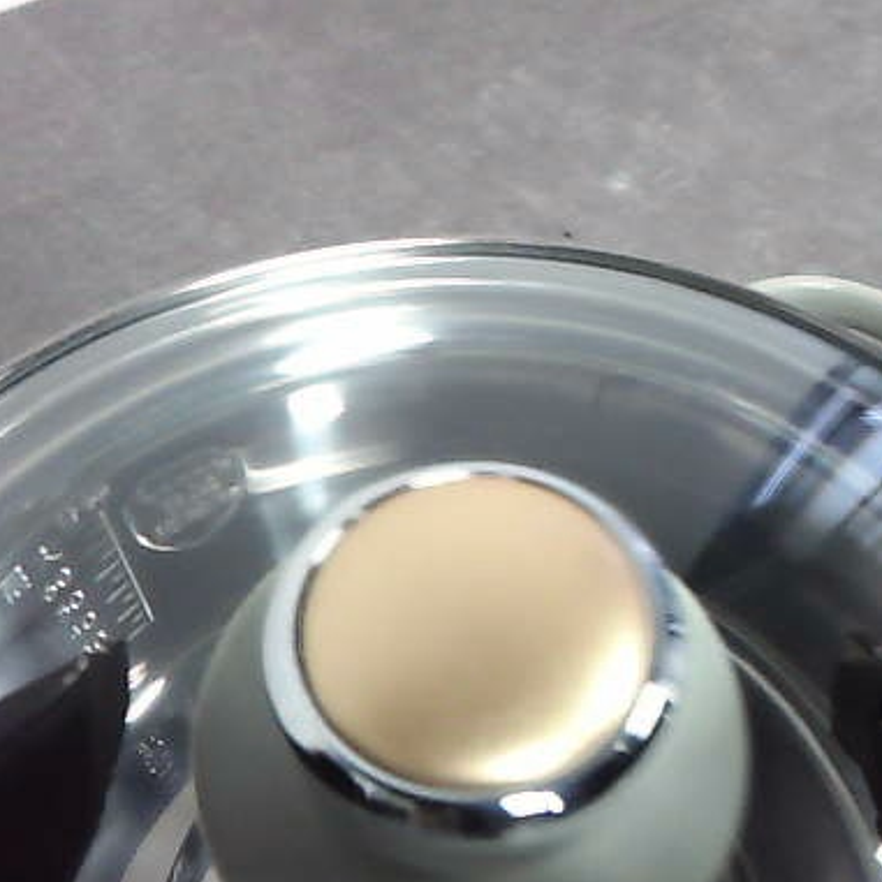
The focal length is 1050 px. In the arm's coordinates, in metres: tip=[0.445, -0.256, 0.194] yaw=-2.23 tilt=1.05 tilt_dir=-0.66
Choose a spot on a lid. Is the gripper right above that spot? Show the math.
Lid: at (424, 378)
Where the gripper would land: (486, 671)
Gap right in the picture: about -0.013 m
Gap up in the picture: about 0.099 m
Picture right, in the arm's axes = (cos(yaw), sin(yaw)) = (cos(-2.23), sin(-2.23)) = (-0.612, -0.790)
Picture up, in the arm's axes = (-sin(yaw), cos(yaw)) = (0.790, -0.612)
Move = gap right * picture right + gap up * picture up = -0.013 * (-0.612, -0.790) + 0.099 * (0.790, -0.612) = (0.086, -0.050) m
Target = tip + move = (0.445, -0.256) + (0.086, -0.050) = (0.531, -0.306) m
Distance to move = sqrt(0.086^2 + (-0.050)^2) = 0.099 m
Lined up (within 0.02 m)? 0.099 >= 0.02, so no
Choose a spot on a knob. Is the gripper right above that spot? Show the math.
Knob: at (475, 644)
Where the gripper would land: (486, 671)
Gap right in the picture: about -0.001 m
Gap up in the picture: about -0.006 m (measured parallel to the ground, though from here the point appears above the landing spot)
Picture right, in the arm's axes = (cos(yaw), sin(yaw)) = (cos(-2.23), sin(-2.23)) = (-0.612, -0.790)
Picture up, in the arm's axes = (-sin(yaw), cos(yaw)) = (0.790, -0.612)
Move = gap right * picture right + gap up * picture up = -0.001 * (-0.612, -0.790) + (-0.006) * (0.790, -0.612) = (-0.004, 0.004) m
Target = tip + move = (0.445, -0.256) + (-0.004, 0.004) = (0.441, -0.252) m
Distance to move = sqrt((-0.004)^2 + 0.004^2) = 0.006 m
Lined up (within 0.02 m)? 0.006 < 0.02, so yes
